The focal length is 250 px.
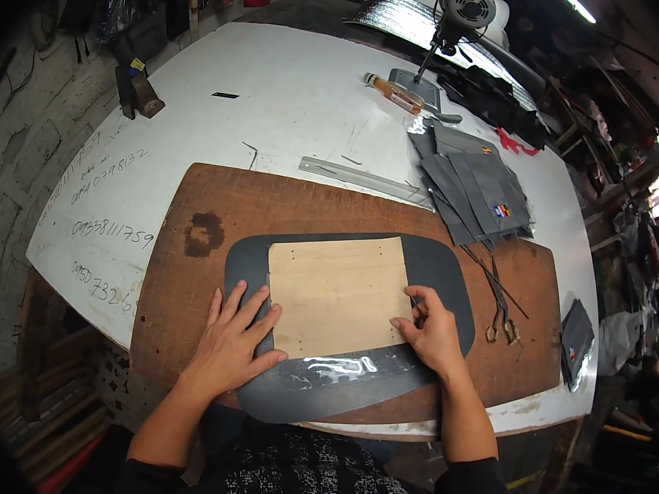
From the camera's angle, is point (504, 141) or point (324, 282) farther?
point (504, 141)

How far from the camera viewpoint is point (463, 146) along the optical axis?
1.810 feet

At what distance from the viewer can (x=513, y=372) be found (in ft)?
1.234

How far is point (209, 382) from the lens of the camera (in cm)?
25.3

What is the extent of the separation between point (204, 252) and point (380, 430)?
1.332 ft

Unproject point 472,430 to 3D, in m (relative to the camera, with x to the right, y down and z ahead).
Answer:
(0.215, 0.282, 0.266)

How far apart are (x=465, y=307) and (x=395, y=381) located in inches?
7.61

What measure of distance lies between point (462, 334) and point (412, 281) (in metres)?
0.140

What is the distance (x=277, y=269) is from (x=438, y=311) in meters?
0.244

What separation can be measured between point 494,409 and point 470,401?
0.183 metres

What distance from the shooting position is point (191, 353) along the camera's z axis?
12.23 inches

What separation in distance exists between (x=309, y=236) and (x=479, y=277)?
1.122ft

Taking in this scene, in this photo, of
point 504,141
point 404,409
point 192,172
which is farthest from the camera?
point 504,141

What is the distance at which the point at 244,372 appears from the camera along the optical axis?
27.5 centimetres

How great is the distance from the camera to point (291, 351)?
1.117ft

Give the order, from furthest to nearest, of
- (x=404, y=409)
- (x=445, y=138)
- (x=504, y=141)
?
(x=504, y=141)
(x=445, y=138)
(x=404, y=409)

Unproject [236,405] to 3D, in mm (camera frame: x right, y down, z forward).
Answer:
(-136, 227, 296)

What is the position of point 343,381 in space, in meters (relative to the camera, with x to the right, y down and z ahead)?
(0.019, 0.196, 0.333)

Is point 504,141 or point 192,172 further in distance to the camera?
point 504,141

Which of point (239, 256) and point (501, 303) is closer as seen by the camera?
point (239, 256)

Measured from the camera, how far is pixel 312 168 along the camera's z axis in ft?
1.600

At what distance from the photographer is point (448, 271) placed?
17.15 inches

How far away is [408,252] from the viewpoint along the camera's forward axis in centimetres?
43.6
